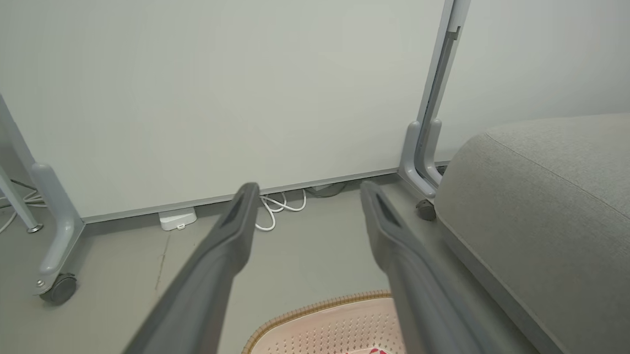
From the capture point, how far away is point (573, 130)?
0.485m

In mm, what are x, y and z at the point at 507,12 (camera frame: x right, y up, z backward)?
(518, 442, -683)

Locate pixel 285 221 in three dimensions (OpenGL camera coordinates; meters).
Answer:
(-0.083, -0.128, -0.784)

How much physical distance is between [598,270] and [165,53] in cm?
79.0

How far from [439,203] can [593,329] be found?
341 millimetres

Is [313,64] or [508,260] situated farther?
[313,64]

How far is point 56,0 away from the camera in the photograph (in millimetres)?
434

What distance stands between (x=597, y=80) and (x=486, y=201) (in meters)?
0.945

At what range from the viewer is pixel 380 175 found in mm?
982

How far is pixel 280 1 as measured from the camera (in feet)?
1.753

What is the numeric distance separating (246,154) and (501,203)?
570mm

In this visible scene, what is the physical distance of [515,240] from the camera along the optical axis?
44.7 cm

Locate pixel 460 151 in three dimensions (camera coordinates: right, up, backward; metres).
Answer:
(0.317, 0.056, -0.577)

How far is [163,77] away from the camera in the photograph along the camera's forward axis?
0.550 meters

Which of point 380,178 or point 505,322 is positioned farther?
point 380,178

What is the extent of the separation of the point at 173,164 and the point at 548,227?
758mm

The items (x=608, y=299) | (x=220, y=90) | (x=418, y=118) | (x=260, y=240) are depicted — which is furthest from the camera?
(x=418, y=118)

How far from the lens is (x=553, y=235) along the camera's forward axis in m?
0.387

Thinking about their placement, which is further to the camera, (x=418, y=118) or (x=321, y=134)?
(x=418, y=118)

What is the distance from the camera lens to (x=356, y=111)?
0.728m

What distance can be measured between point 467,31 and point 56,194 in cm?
109.4

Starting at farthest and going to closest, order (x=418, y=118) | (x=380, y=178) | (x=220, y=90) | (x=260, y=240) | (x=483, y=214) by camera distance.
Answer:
(x=380, y=178) → (x=418, y=118) → (x=260, y=240) → (x=220, y=90) → (x=483, y=214)

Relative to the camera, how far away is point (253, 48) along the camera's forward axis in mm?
568
